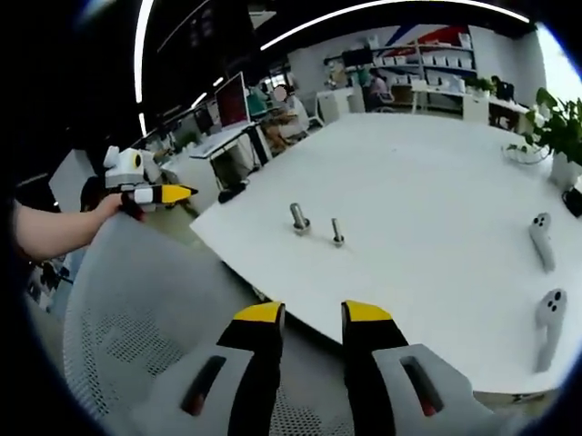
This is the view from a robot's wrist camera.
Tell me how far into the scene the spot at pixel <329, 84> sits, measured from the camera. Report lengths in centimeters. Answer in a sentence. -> The distance between the lens and the spot at pixel <329, 84> is 421.6 cm.
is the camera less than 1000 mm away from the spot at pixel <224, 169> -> no
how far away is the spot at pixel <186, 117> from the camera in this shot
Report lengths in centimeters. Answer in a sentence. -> Measured from the camera, the spot at pixel <186, 117> is 409.3 cm away.
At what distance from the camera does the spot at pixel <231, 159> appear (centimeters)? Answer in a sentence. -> Relative to the camera, the spot at pixel <231, 159> sits at a depth of 232.7 cm.
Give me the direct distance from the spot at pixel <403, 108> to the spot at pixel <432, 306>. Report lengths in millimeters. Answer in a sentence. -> The estimated distance from the spot at pixel <432, 306> to the spot at pixel <403, 108> is 5346 mm.
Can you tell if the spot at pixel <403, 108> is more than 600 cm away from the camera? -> no
